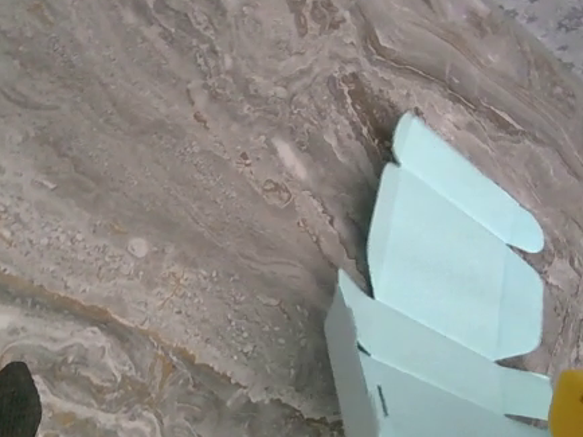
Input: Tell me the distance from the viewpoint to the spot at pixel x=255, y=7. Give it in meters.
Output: The camera is 0.340 m from the spot at pixel x=255, y=7.
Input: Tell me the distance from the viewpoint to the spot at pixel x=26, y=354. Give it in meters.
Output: The camera is 0.229 m from the spot at pixel x=26, y=354.
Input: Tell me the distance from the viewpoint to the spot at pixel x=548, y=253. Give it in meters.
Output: The camera is 0.495 m from the spot at pixel x=548, y=253.
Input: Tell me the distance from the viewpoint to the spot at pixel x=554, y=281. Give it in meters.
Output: The camera is 0.491 m from the spot at pixel x=554, y=281.
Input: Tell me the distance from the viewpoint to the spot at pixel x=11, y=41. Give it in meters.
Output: The camera is 0.247 m from the spot at pixel x=11, y=41.
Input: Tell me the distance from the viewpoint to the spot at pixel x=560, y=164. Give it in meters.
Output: The camera is 0.539 m from the spot at pixel x=560, y=164.
